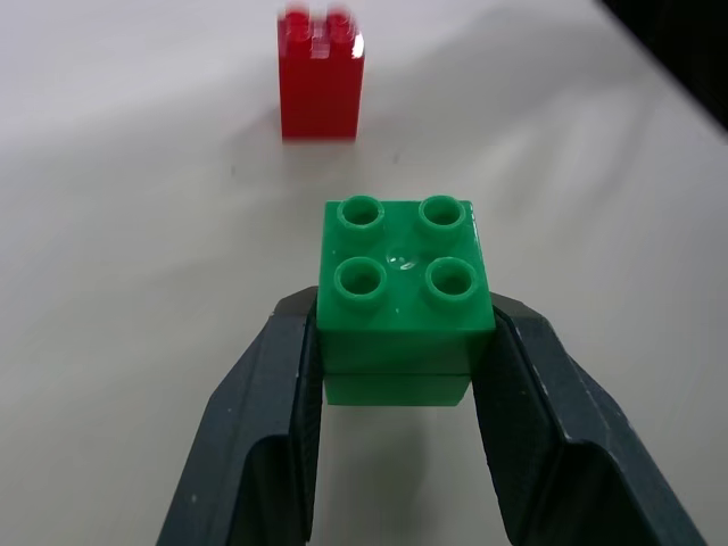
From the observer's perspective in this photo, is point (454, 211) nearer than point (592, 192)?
Yes

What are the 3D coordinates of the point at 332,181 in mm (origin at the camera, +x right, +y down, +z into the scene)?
(-12, -37, 177)

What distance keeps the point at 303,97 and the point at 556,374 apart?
0.151 m

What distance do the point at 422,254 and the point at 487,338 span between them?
2.0 centimetres

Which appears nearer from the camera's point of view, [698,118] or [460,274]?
[460,274]

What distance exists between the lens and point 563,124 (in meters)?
0.214

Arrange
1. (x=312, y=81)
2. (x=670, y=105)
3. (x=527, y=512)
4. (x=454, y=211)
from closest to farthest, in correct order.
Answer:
(x=527, y=512) < (x=454, y=211) < (x=312, y=81) < (x=670, y=105)

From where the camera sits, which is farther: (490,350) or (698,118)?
(698,118)

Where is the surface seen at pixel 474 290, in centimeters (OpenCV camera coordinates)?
(2.0, 0.3, 8.0)

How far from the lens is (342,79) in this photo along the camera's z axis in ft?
0.571

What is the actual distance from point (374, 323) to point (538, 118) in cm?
17.9

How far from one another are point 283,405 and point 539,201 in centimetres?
14.8

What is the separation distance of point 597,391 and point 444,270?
0.033 metres

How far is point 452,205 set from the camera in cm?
9.3

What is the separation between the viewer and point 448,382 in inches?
3.75

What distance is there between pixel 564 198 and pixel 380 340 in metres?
0.133

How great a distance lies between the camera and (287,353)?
0.070 m

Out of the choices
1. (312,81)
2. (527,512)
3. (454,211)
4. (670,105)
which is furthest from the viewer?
(670,105)

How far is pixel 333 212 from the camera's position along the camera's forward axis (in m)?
0.095

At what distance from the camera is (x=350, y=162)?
186mm

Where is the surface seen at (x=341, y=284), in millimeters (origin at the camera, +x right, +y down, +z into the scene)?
(-4, 2, 82)

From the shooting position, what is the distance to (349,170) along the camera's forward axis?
18.2cm

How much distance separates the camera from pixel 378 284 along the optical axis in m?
0.083
